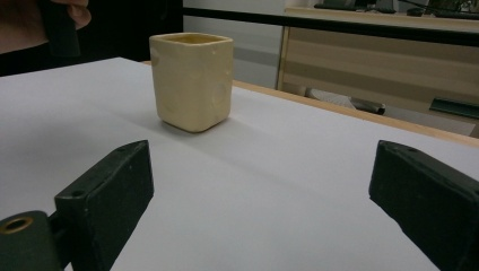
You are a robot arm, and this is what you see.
Width across the cup at (x=192, y=79), please. Use inches.
3.9
